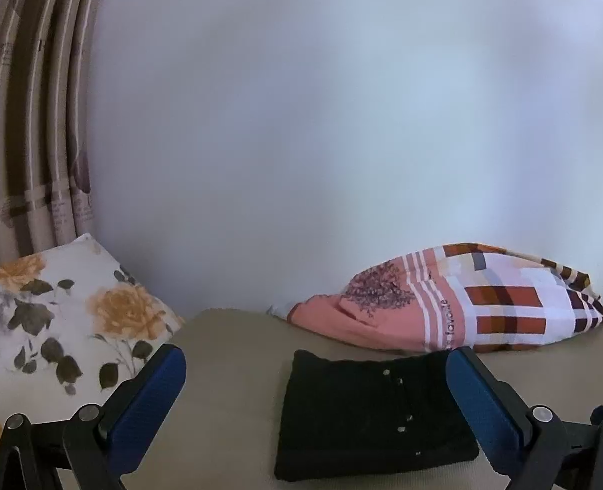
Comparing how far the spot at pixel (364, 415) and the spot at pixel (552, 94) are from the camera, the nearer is the spot at pixel (364, 415).
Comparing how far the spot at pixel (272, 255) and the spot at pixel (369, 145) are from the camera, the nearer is the spot at pixel (369, 145).
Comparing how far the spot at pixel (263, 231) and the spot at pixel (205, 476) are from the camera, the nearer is the spot at pixel (205, 476).
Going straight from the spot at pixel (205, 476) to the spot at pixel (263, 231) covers 0.582 m.
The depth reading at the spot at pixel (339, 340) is 0.595 m.
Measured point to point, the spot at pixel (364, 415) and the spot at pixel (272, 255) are 0.498 m apart.
